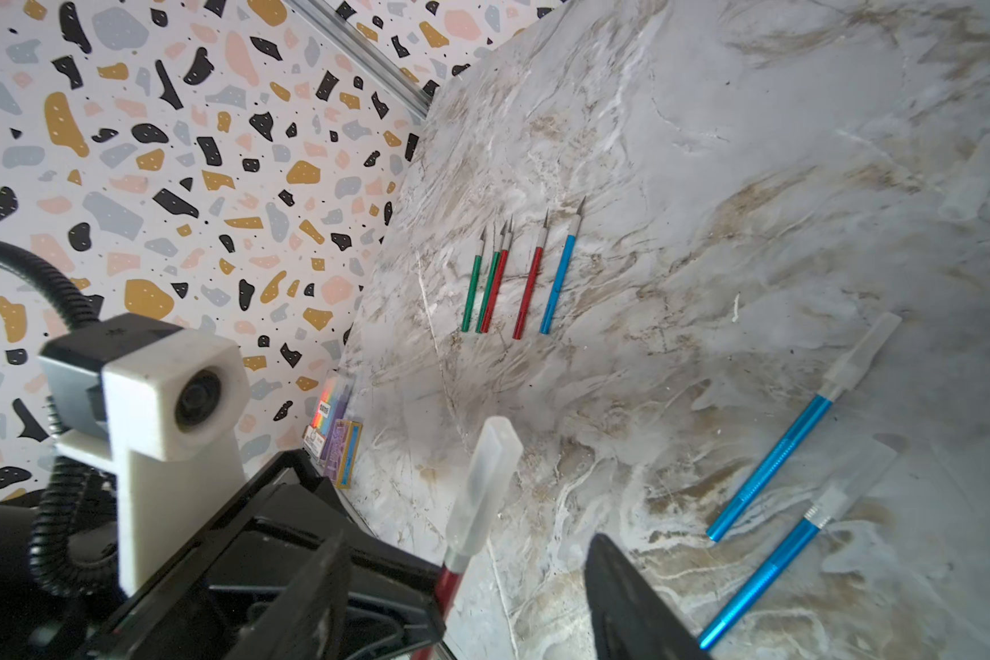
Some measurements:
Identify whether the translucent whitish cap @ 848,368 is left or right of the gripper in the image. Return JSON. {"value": "right"}
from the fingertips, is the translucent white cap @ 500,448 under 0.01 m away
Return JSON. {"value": false}
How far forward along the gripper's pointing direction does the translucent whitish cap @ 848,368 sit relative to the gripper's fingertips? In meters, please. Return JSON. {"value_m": 0.109}
